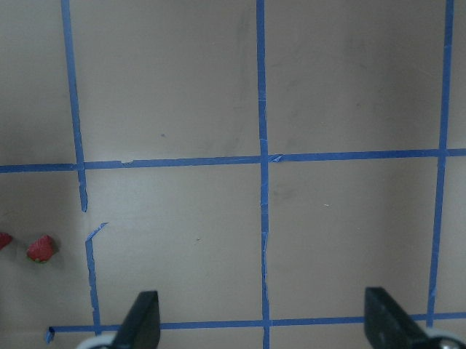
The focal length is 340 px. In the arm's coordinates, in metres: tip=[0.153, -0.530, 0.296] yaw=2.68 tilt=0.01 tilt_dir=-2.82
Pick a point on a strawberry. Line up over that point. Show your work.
Strawberry: pixel (39, 252)
Going straight down, the gripper lands at: (244, 197)
Error right in the picture ≈ -0.270 m
Error up in the picture ≈ -0.063 m
Picture right, in the arm's axes = (cos(yaw), sin(yaw)) = (cos(2.68), sin(2.68)) = (-0.895, 0.445)
Picture up, in the arm's axes = (-sin(yaw), cos(yaw)) = (-0.445, -0.895)
Move = error right × picture right + error up × picture up = -0.270 × (-0.895, 0.445) + (-0.063) × (-0.445, -0.895) = (0.270, -0.064) m
Goal = tip + move = (0.153, -0.530) + (0.270, -0.064) = (0.423, -0.594) m
Length of the move = √(0.270² + (-0.064)²) = 0.277 m
Lined up before the move (within 0.02 m)? 0.277 ≥ 0.02, so no
